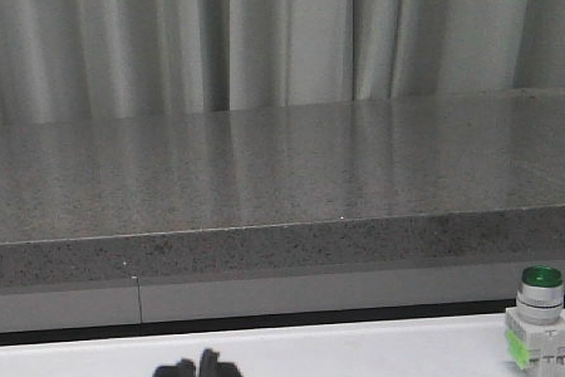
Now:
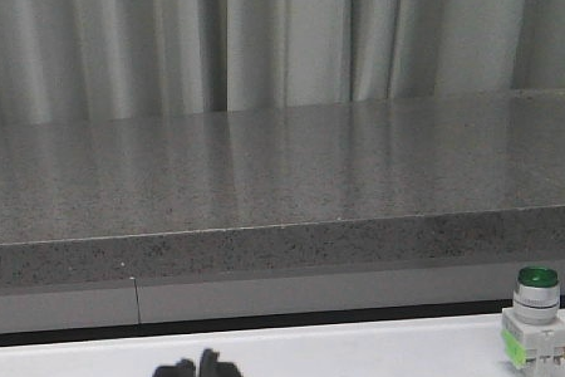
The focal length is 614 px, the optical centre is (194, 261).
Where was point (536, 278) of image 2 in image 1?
[540, 278]
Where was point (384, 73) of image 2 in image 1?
[387, 73]
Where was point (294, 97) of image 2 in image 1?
[295, 96]
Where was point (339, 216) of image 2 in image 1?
[342, 216]
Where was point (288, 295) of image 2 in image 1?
[290, 295]
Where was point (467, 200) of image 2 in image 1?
[470, 199]
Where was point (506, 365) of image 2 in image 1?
[510, 364]
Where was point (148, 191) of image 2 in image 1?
[150, 190]
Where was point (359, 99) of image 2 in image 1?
[361, 98]
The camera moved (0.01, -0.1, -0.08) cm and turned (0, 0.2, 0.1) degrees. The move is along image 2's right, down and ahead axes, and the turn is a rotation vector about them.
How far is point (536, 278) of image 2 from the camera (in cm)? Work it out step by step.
In image 1: (540, 278)
Lens distortion: small
Without the rotation = (540, 278) rotated by (0, -0.2, -0.1) degrees = (537, 277)
Disparity in x = 537 - 536 = 1 px, too small to triangulate
Depth ≈ 41.3 cm
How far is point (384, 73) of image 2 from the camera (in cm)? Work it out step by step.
In image 1: (387, 73)
Lens distortion: small
Without the rotation = (387, 73) rotated by (0, -0.2, -0.1) degrees = (384, 73)
Disparity in x = 384 - 384 = 0 px, too small to triangulate
Depth ≈ 108.8 cm
